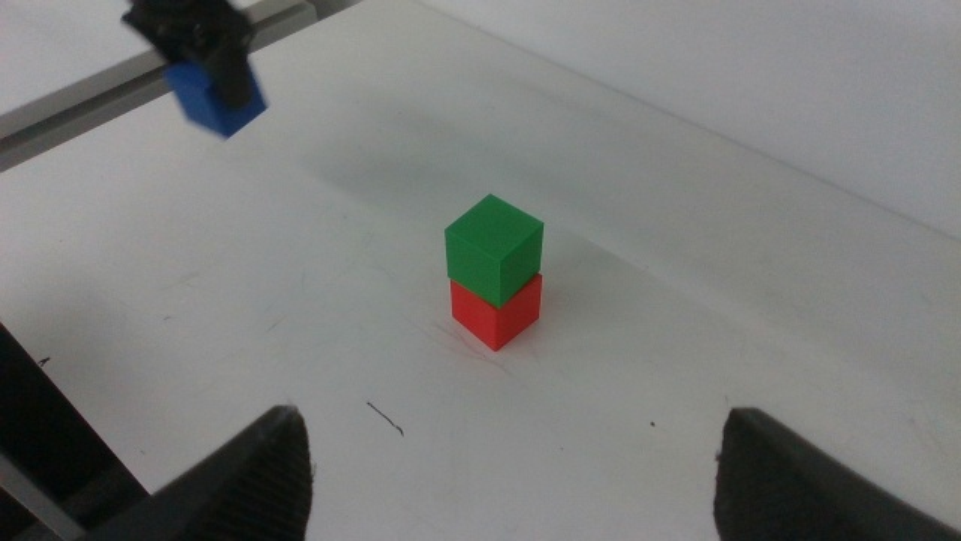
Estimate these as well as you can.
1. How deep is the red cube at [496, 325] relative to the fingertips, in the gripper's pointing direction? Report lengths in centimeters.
approx. 35.8 centimeters
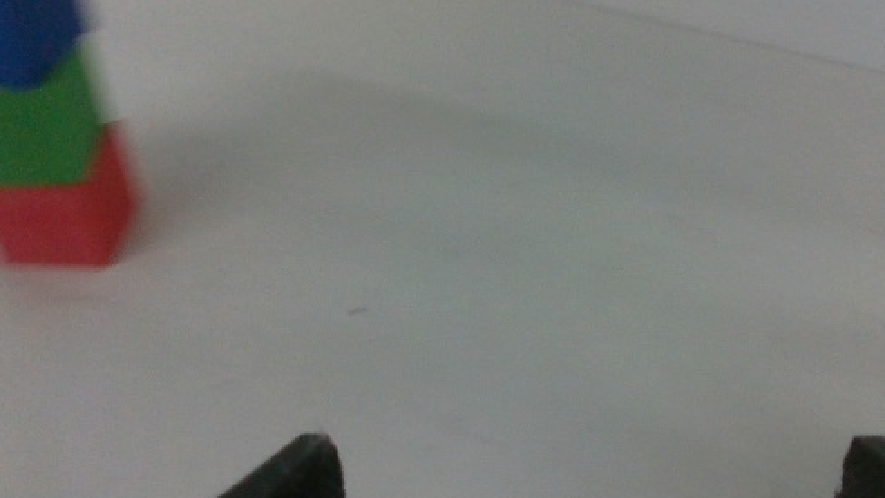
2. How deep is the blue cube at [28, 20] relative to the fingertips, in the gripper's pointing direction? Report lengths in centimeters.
approx. 23.2 centimeters
